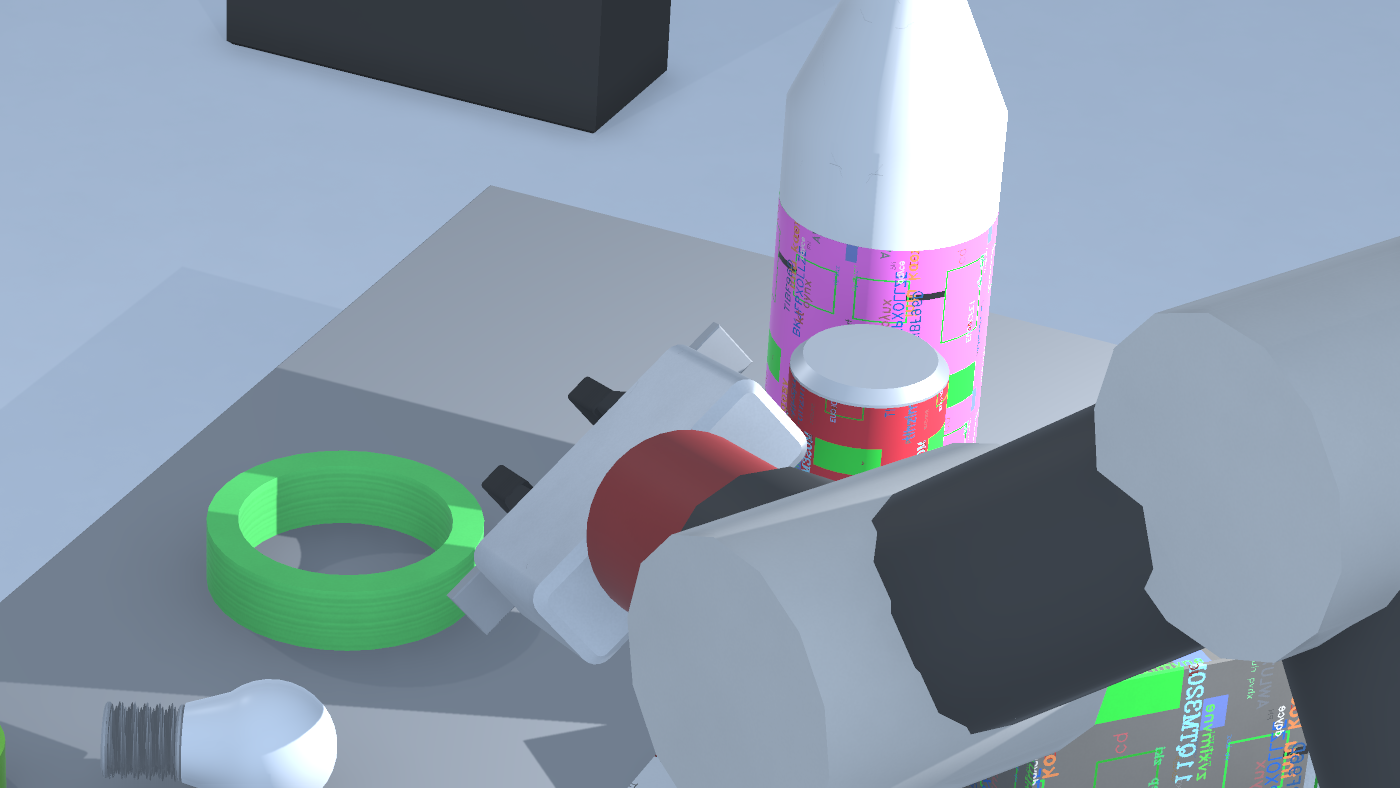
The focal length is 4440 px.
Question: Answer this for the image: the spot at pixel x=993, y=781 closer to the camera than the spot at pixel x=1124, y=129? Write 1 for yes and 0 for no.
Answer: 1

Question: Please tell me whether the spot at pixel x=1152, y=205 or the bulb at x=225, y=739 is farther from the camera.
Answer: Of the spot at pixel x=1152, y=205 and the bulb at x=225, y=739, the camera is farther from the spot at pixel x=1152, y=205.

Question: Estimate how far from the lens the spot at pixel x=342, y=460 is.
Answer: The distance between the lens and the spot at pixel x=342, y=460 is 161 centimetres.

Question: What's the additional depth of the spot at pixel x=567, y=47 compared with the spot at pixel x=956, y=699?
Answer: The distance from the camera to the spot at pixel x=567, y=47 exceeds that to the spot at pixel x=956, y=699 by 247 centimetres.

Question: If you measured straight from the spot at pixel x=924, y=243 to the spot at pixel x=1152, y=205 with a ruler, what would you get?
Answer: Measured point to point, the spot at pixel x=924, y=243 and the spot at pixel x=1152, y=205 are 218 centimetres apart.

